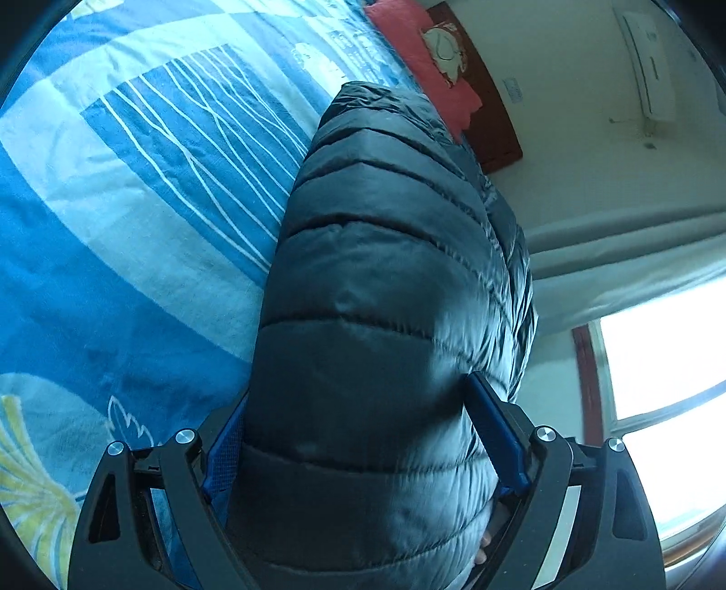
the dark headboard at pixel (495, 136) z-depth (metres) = 1.34
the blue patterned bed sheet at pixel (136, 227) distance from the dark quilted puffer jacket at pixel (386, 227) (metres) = 0.11
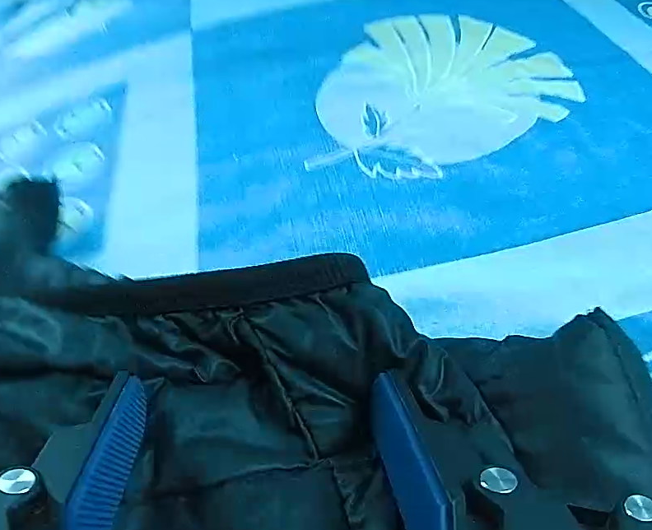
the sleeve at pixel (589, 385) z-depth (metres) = 0.12
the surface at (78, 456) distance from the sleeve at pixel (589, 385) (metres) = 0.12
